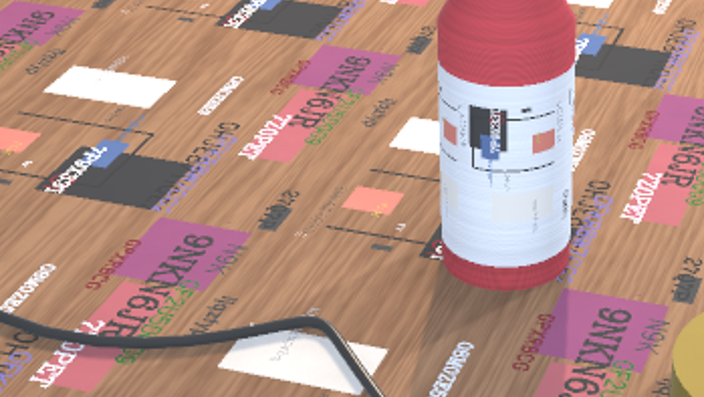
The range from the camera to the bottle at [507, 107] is 816 mm.
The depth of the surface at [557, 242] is 869 mm.
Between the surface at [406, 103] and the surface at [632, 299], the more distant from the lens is the surface at [406, 103].
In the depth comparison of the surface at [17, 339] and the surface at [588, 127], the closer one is the surface at [17, 339].
